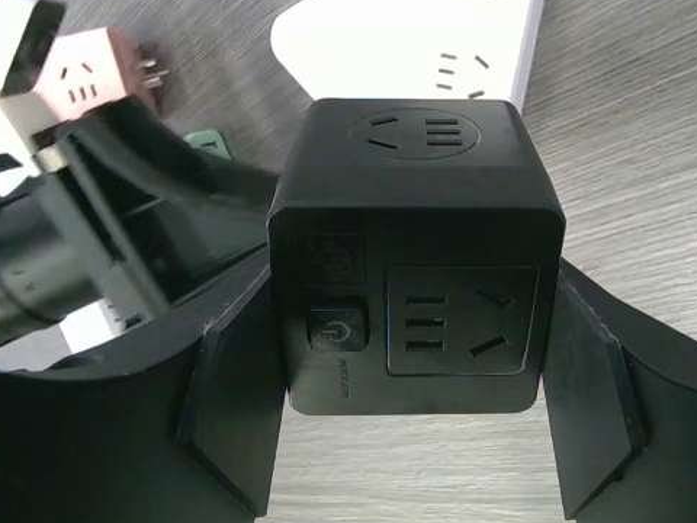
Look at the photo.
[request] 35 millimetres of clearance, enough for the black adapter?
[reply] no
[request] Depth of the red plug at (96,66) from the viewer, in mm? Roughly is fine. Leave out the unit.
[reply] 342
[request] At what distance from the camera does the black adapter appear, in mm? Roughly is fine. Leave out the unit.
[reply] 108
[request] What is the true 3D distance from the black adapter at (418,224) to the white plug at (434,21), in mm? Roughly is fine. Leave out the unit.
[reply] 144
